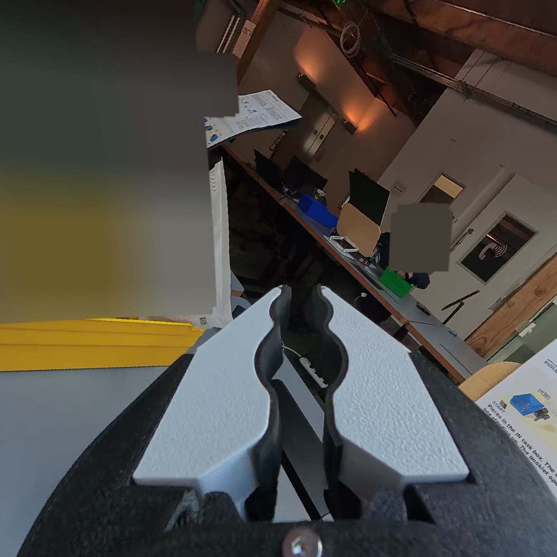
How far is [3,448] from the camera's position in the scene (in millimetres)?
331

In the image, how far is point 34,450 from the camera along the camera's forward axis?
34.2cm

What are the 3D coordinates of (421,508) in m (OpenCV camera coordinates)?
(0.026, 0.042, 0.053)

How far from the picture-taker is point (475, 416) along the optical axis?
6.9 cm

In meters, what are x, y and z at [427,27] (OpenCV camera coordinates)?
(1.955, -3.174, 4.560)

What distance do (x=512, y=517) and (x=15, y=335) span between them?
44.5 centimetres

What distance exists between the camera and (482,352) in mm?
2314

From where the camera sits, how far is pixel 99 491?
0.060 meters

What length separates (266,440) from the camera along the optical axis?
0.223 feet

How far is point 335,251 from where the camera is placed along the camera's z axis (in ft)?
6.681

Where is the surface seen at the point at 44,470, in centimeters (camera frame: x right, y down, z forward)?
(-23.0, 19.3, 33.1)

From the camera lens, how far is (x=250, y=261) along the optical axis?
3275 mm

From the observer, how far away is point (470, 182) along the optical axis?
14.578 feet
